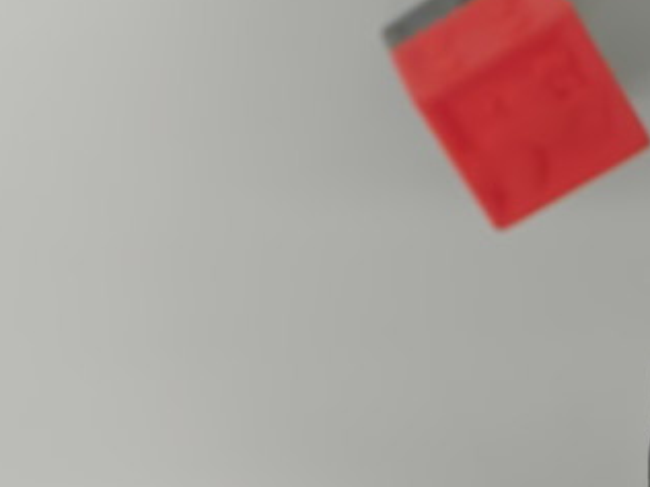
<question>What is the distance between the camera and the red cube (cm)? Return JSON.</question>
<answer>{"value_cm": 31.8}</answer>
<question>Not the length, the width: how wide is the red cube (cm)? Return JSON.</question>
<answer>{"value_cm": 5.4}</answer>
